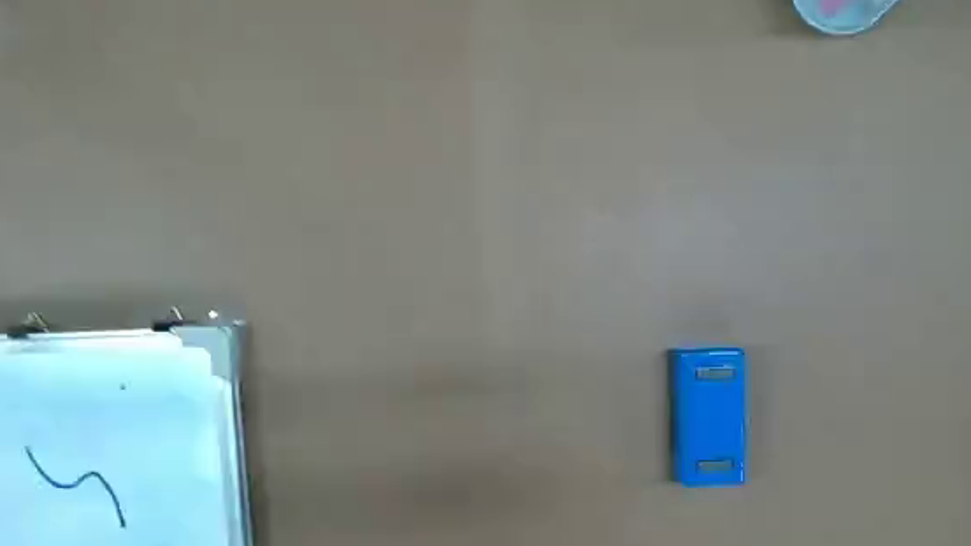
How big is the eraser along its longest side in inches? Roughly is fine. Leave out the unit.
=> 4
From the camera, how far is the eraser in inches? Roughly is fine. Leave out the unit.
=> 21
